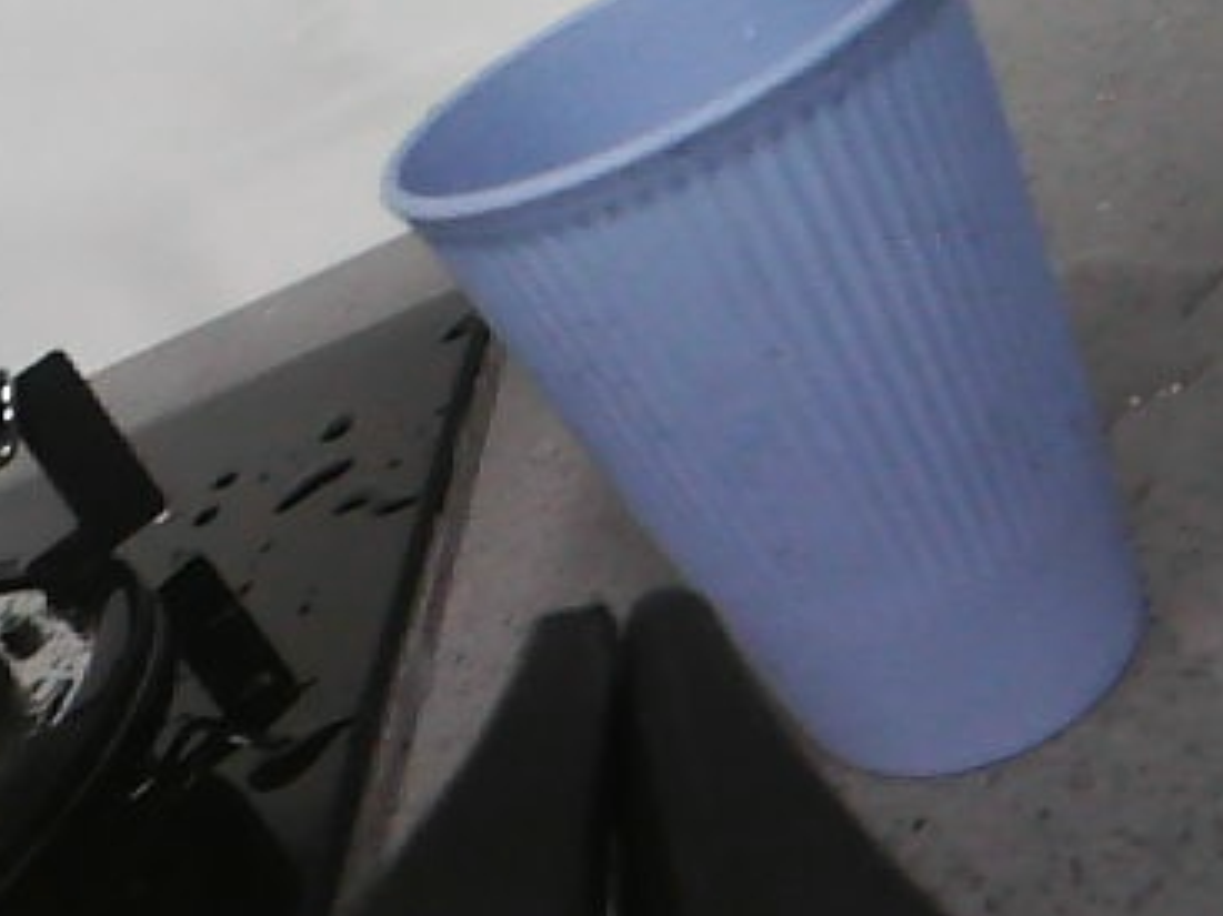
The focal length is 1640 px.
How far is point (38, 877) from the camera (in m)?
0.313
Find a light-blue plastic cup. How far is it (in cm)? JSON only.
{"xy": [731, 204], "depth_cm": 18.8}
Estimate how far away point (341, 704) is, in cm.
32.2
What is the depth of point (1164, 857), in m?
0.213
